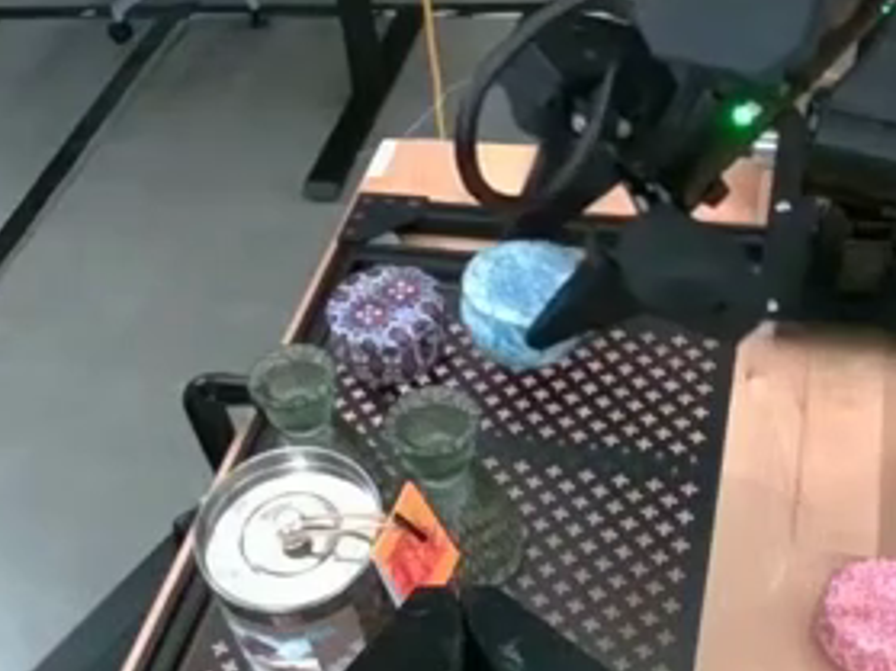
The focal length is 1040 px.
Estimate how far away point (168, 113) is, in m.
2.61
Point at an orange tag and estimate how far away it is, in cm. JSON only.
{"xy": [412, 550], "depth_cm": 40.7}
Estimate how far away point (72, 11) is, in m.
3.04
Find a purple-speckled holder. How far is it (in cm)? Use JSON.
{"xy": [390, 316], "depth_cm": 54.0}
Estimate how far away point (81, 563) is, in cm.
174.0
